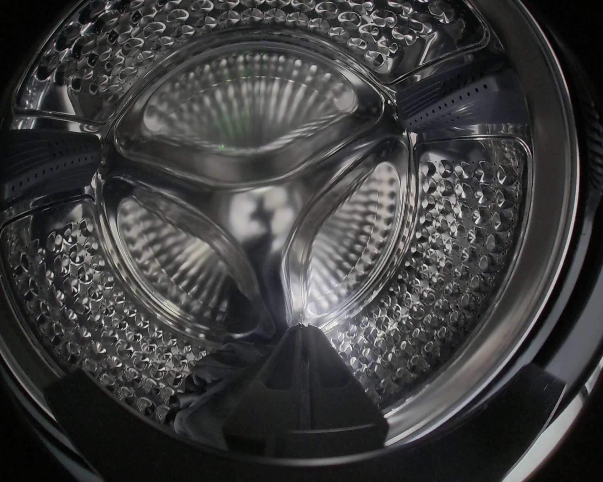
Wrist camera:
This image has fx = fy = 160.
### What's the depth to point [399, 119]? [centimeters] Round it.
It's 17 cm away.

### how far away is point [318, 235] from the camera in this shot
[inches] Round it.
9 in, roughly.

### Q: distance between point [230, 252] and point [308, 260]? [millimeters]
roughly 107 mm

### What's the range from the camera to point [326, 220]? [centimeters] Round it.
Approximately 22 cm.

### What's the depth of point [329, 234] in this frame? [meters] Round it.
It's 0.22 m away.

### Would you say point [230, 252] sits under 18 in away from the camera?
Yes

